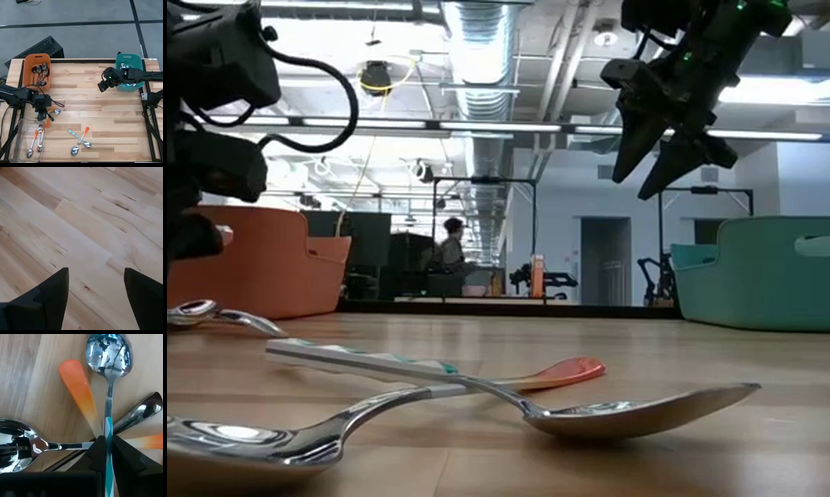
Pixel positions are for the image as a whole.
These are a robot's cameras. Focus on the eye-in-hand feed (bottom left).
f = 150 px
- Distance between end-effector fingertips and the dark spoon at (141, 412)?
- about 3.3 cm
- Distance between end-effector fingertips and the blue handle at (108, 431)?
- about 1.5 cm
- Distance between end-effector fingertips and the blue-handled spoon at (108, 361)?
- about 5.7 cm
